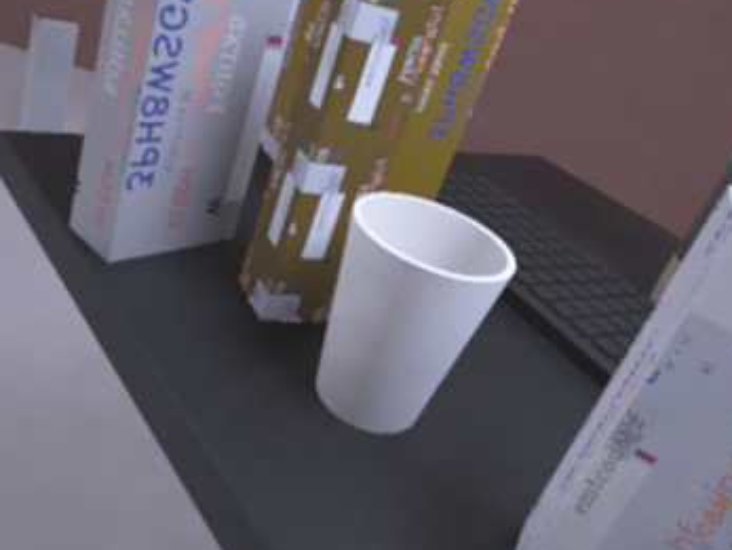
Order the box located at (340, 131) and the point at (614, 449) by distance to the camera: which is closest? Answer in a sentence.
Comparing the box located at (340, 131) and the point at (614, 449), the smaller distance from the camera belongs to the point at (614, 449).
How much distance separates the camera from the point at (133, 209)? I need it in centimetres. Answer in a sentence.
The point at (133, 209) sits 35.3 centimetres from the camera.
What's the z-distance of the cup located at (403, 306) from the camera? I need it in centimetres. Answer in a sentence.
Measured from the camera, the cup located at (403, 306) is 27.7 centimetres away.
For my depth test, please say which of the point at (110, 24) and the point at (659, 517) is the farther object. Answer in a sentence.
Given the point at (110, 24) and the point at (659, 517), the farther one from the lens is the point at (110, 24).
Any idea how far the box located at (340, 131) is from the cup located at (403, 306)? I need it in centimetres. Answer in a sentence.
A straight line from the box located at (340, 131) to the cup located at (403, 306) would be 9.1 centimetres long.
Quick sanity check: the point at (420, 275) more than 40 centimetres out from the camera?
no
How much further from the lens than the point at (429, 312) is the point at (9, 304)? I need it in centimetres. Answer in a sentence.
The point at (9, 304) sits deeper in the scene than the point at (429, 312), by 103.9 centimetres.
